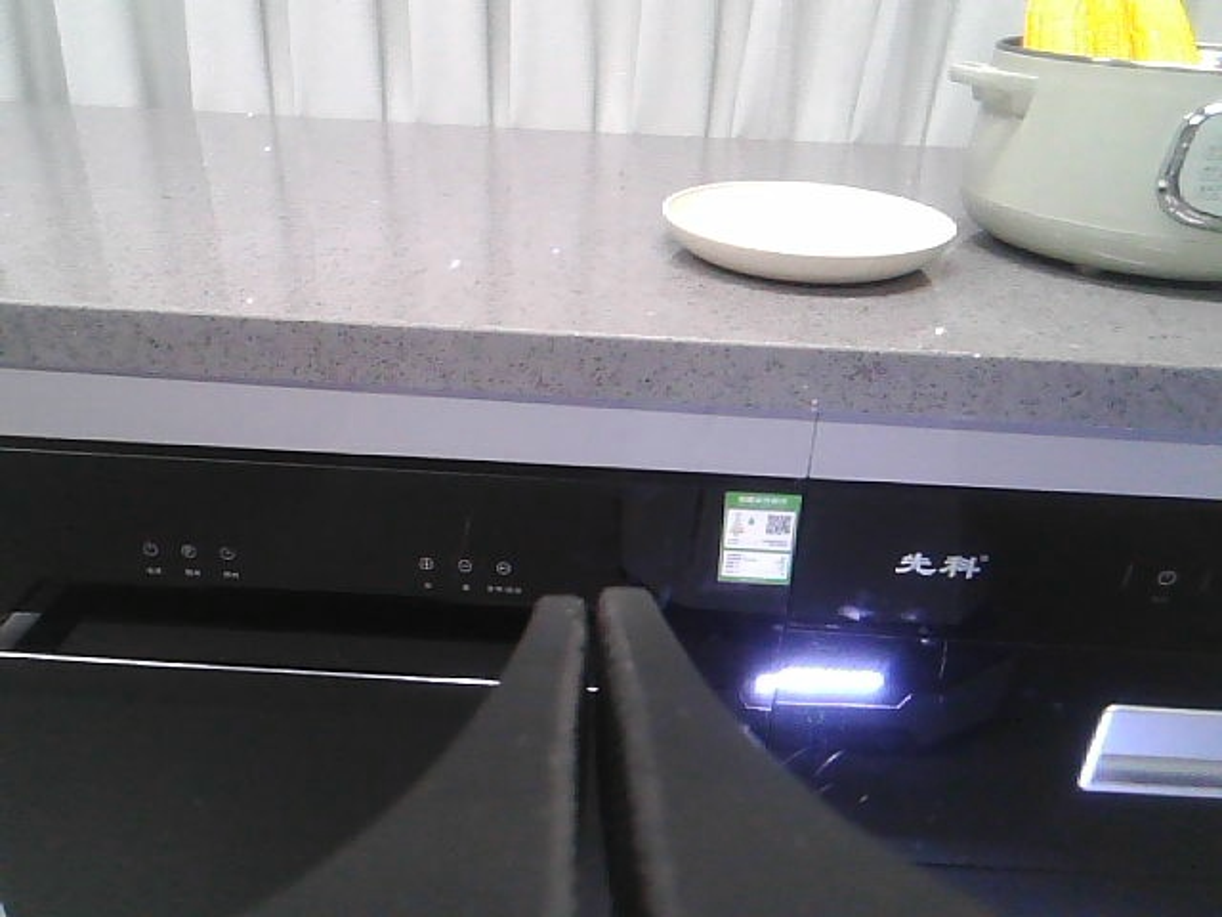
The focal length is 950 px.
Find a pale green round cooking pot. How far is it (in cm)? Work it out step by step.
Pixel: (1093, 153)
Endpoints: (1086, 58), (1086, 264)
Apparent size = 264 − 58 = 206 px
Real size ≈ 12.6 cm
Depth = focal length × real size ÷ apparent size = 950 × 12.6 ÷ 206 = 58.1 cm
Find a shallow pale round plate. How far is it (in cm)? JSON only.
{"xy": [778, 230], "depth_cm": 69.6}
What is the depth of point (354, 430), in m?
0.556
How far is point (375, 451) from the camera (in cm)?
56.2
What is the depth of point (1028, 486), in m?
0.550
